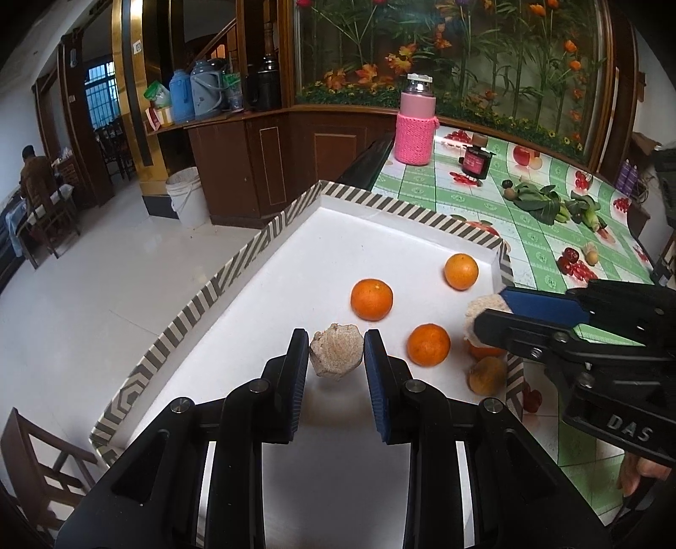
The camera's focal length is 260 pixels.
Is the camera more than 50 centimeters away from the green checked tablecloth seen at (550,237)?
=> No.
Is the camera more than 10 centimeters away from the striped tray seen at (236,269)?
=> Yes.
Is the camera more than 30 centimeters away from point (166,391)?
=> No.
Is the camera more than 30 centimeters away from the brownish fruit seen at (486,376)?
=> No.
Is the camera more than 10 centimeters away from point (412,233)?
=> Yes.
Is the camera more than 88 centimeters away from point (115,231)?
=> Yes.
